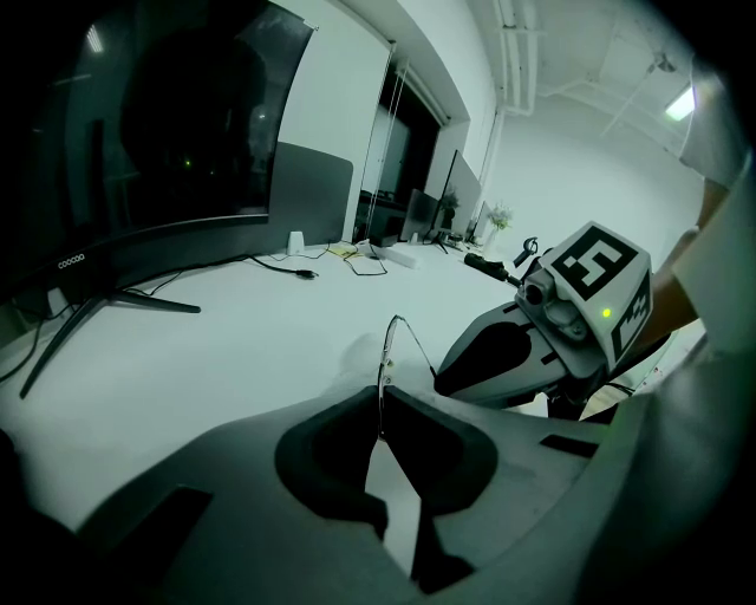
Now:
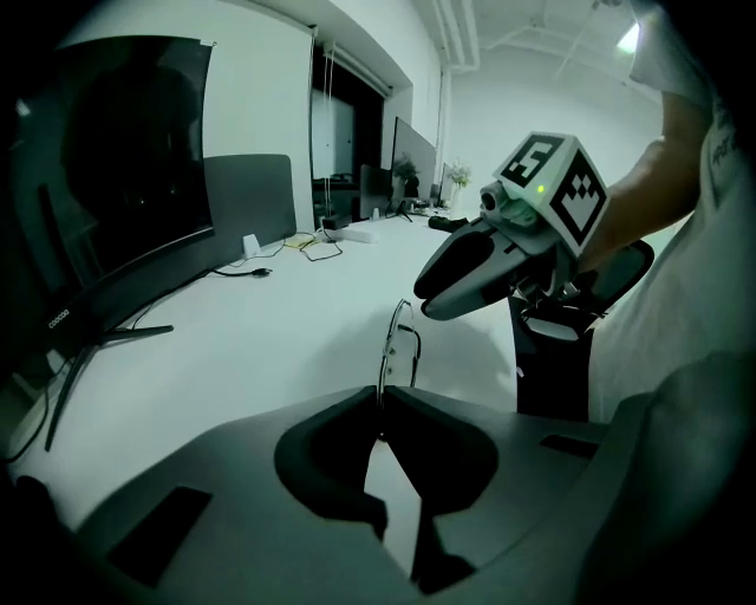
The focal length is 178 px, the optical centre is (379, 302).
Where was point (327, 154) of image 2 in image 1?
[377, 169]
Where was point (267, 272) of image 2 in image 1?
[312, 275]
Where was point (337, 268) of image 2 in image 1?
[378, 287]
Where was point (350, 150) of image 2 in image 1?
[398, 170]
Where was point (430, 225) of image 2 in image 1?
[466, 261]
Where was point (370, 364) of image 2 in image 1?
hidden
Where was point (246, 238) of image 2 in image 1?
[293, 233]
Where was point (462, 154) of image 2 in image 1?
[505, 197]
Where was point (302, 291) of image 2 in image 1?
[350, 305]
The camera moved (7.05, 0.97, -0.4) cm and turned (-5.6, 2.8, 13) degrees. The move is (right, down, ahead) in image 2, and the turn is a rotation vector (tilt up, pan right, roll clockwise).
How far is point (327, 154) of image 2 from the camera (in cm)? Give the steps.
Match in image 1: (377, 169)
Lens distortion: too large to triangulate
Estimated depth ≈ 94.2 cm
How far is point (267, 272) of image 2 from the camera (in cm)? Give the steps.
Match in image 1: (312, 275)
Lens distortion: too large to triangulate
Estimated depth ≈ 33.2 cm
